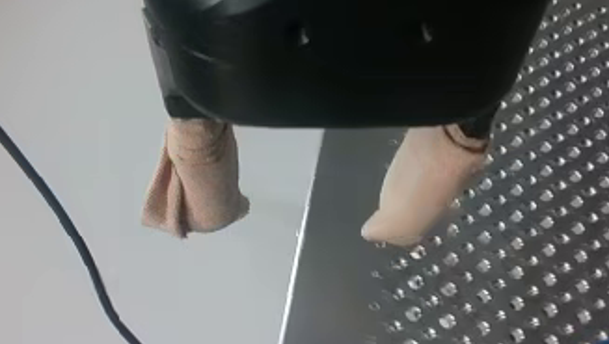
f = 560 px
How much distance separates the camera from the spot at pixel 71,13?
(A) 95.4 centimetres
(B) 45.8 centimetres
(C) 22.0 centimetres
Answer:
(B) 45.8 centimetres
Work out how far the spot at pixel 442,333 is from the camera's viewpoint.
(A) 67.8 centimetres
(B) 137.9 centimetres
(C) 33.4 centimetres
Answer:
(C) 33.4 centimetres
How far away does the spot at pixel 21,119 sit from the point where this was shot?
(A) 3.9 centimetres
(B) 18.6 centimetres
(C) 8.5 centimetres
(D) 40.7 centimetres
Answer:
(D) 40.7 centimetres
closer to camera: the spot at pixel 570,47 or the spot at pixel 101,326?
(A) the spot at pixel 570,47
(B) the spot at pixel 101,326
Answer:
(B) the spot at pixel 101,326
What distance is the spot at pixel 95,127 from the camera at?
(A) 40.2 centimetres
(B) 56.6 centimetres
Answer:
(A) 40.2 centimetres
Is the spot at pixel 593,56 nearer than 34 centimetres to the camera or not?
(A) No
(B) Yes
Answer:
(A) No
I want to know how far the spot at pixel 21,119 is from the spot at pixel 101,326.
(A) 43.4 centimetres
(B) 10.9 centimetres
(C) 27.3 centimetres
(D) 17.2 centimetres
Answer:
(D) 17.2 centimetres
